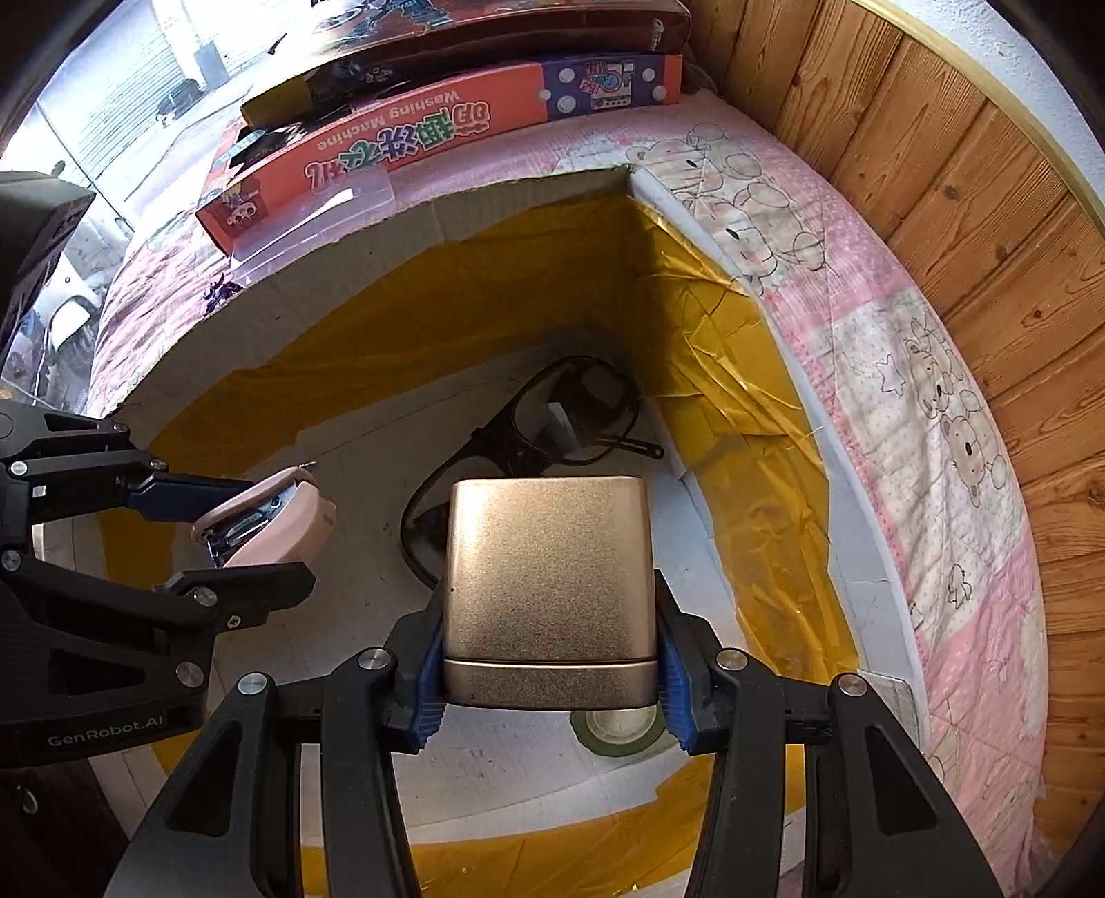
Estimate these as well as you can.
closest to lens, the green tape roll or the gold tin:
gold tin
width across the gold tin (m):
0.046
